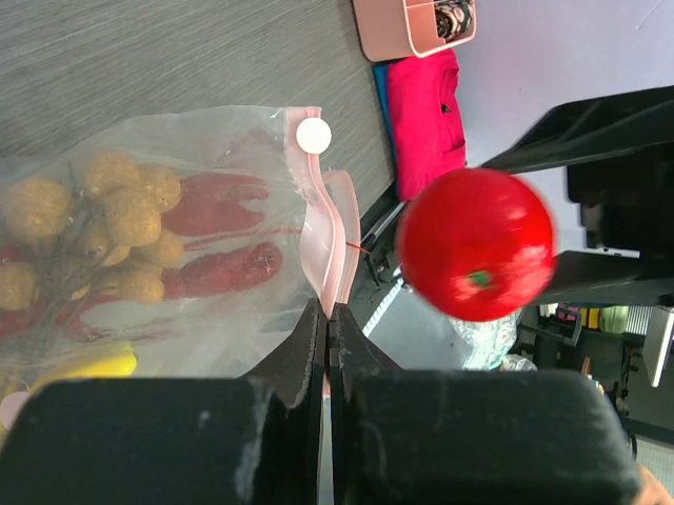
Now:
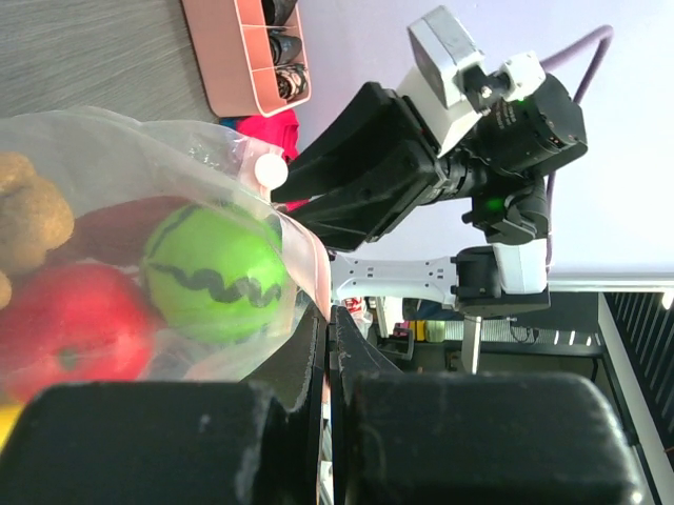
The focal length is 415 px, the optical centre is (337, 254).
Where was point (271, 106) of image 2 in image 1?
[427, 47]
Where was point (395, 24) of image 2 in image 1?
out of view
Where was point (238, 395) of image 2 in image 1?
on the gripper
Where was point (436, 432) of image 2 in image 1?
on the gripper
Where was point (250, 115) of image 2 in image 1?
[404, 57]
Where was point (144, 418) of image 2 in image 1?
on the gripper
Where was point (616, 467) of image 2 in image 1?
on the gripper
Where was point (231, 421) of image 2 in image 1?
on the gripper
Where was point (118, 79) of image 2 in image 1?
[274, 24]
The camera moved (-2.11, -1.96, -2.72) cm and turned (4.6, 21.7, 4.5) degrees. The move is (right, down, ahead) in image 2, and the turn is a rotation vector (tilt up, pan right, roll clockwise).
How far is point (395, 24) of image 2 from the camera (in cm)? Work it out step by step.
In image 1: out of view, so can't triangulate
Depth ~ 70.5 cm
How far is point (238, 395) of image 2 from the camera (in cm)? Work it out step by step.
In image 1: it moves with the camera, so can't triangulate
Depth ~ 3.3 cm
